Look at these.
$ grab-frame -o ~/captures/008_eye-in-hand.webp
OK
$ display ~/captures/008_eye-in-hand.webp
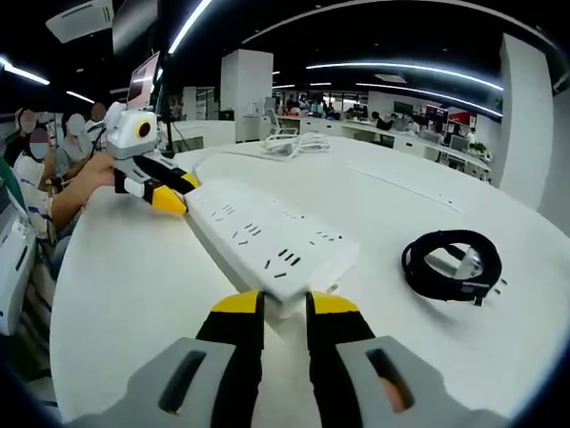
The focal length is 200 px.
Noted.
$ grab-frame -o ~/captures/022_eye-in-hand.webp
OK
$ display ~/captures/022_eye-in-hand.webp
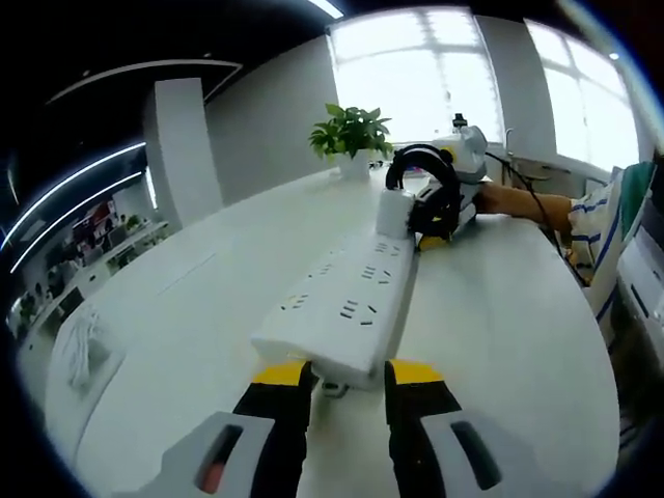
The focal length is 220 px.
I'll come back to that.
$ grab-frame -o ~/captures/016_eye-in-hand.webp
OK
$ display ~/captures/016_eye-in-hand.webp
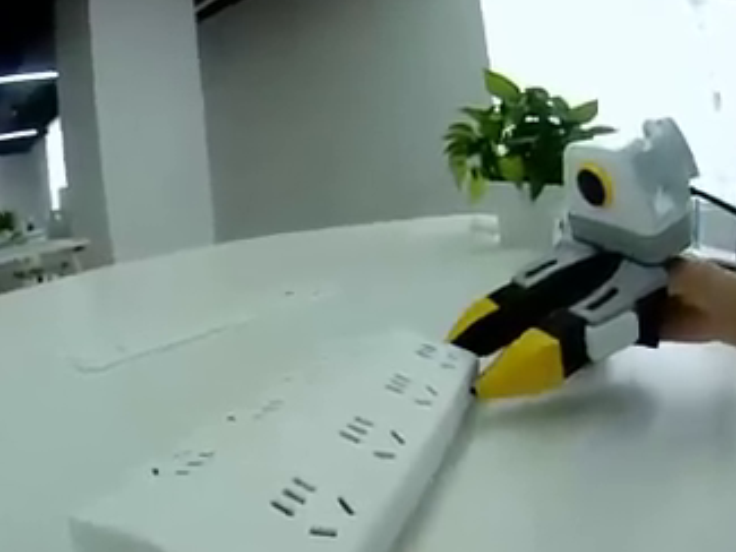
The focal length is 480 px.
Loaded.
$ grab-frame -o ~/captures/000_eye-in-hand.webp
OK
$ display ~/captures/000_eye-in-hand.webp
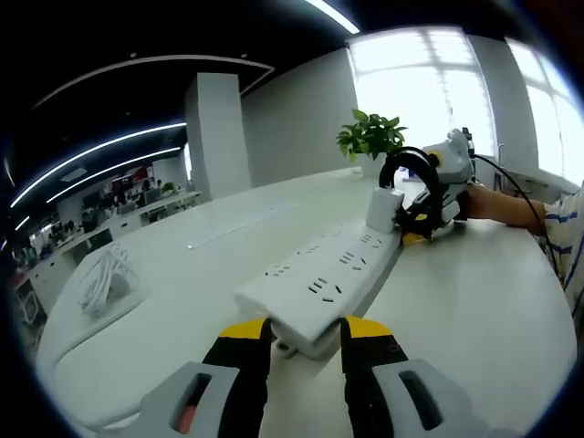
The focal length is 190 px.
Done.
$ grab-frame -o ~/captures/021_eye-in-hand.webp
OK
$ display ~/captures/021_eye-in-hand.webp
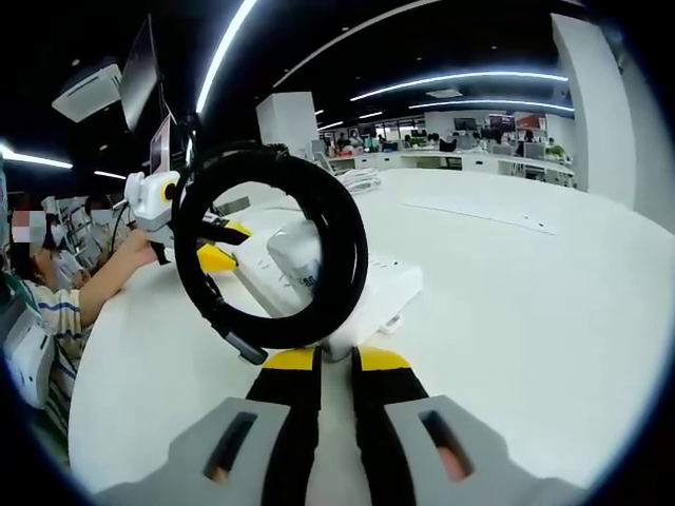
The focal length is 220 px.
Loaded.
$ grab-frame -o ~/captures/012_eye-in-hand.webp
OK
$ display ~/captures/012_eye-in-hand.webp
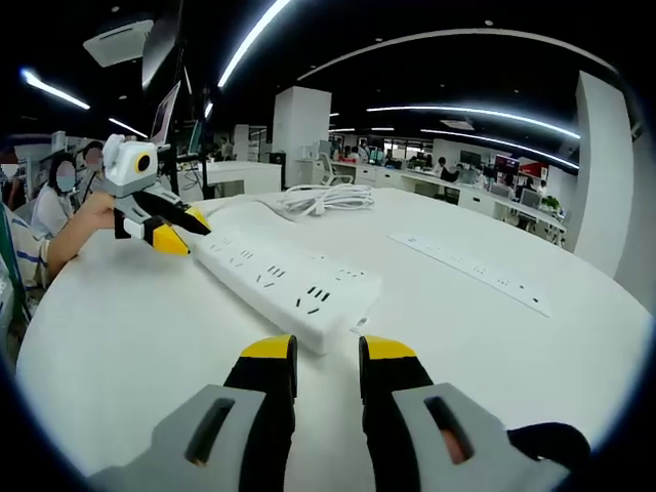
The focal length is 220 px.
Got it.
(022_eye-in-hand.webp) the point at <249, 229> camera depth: 0.481 metres
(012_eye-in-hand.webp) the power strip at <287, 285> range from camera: 0.165 metres
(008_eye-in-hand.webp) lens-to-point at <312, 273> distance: 0.130 metres
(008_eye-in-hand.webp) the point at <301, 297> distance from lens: 0.125 metres
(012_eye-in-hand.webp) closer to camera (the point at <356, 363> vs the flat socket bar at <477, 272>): the point at <356, 363>
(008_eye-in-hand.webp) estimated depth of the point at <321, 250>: 0.148 metres
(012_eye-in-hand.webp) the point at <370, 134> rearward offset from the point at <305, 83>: 1.158 metres
